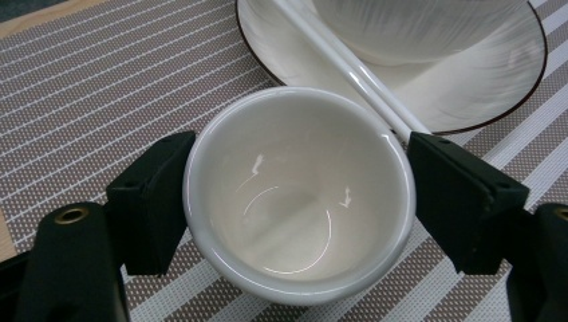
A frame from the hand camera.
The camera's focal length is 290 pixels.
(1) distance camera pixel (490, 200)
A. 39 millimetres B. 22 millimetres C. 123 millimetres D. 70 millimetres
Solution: D
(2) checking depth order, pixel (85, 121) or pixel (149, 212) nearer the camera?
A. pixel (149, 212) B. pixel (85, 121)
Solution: A
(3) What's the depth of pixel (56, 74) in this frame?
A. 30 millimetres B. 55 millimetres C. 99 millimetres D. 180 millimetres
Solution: D
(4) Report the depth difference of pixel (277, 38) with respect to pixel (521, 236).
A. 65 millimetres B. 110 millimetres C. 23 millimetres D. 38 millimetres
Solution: B
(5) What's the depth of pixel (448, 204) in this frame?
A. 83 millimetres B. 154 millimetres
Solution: A
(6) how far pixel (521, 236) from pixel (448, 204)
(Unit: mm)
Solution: 18 millimetres
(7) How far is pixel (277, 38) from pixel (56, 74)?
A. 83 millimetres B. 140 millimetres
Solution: B
